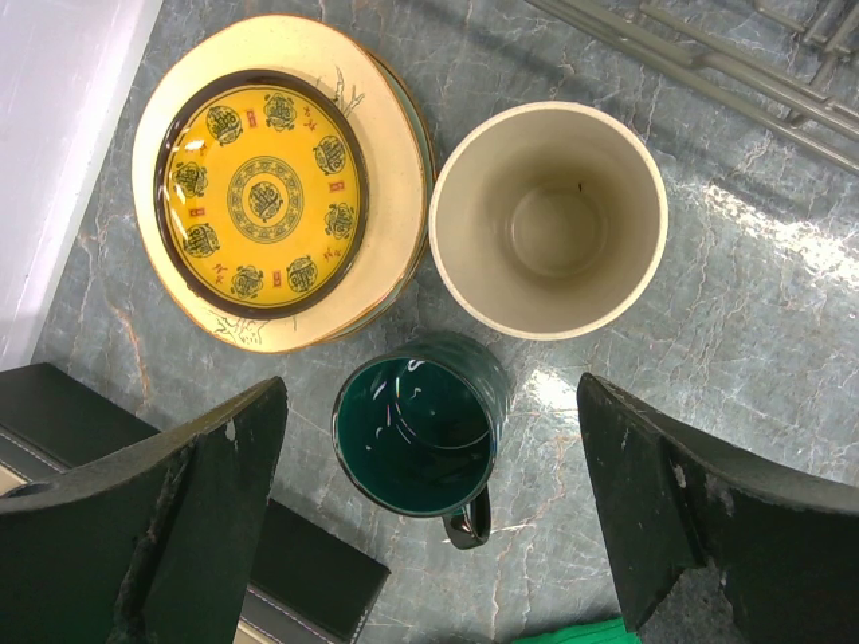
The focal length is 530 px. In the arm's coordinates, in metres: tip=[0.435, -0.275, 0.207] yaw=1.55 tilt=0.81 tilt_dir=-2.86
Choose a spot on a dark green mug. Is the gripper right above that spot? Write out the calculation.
Dark green mug: pixel (419, 416)
Spot straight below the gripper: (525, 321)
Error right in the image ≈ -0.069 m
Error up in the image ≈ -0.065 m
Image right, in the arm's axes = (cos(yaw), sin(yaw)) = (cos(1.55), sin(1.55)) = (0.021, 1.000)
Image up, in the arm's axes = (-sin(yaw), cos(yaw)) = (-1.000, 0.021)
Move = error right · image right + error up · image up = -0.069 · (0.021, 1.000) + (-0.065) · (-1.000, 0.021) = (0.064, -0.070) m
Target = tip + move = (0.435, -0.275) + (0.064, -0.070) = (0.499, -0.345) m
Distance to move = √(0.064² + (-0.070)²) = 0.095 m
Lined up (within 0.02 m)? 0.095 ≥ 0.02, so no
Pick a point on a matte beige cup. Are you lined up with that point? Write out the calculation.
Matte beige cup: pixel (550, 207)
Spot straight below the gripper: (525, 321)
Error right in the image ≈ 0.015 m
Error up in the image ≈ 0.069 m
Image right, in the arm's axes = (cos(yaw), sin(yaw)) = (cos(1.55), sin(1.55)) = (0.021, 1.000)
Image up, in the arm's axes = (-sin(yaw), cos(yaw)) = (-1.000, 0.021)
Move = error right · image right + error up · image up = 0.015 · (0.021, 1.000) + 0.069 · (-1.000, 0.021) = (-0.069, 0.016) m
Target = tip + move = (0.435, -0.275) + (-0.069, 0.016) = (0.366, -0.259) m
Distance to move = √((-0.069)² + 0.016²) = 0.071 m
Lined up (within 0.02 m)? 0.071 ≥ 0.02, so no
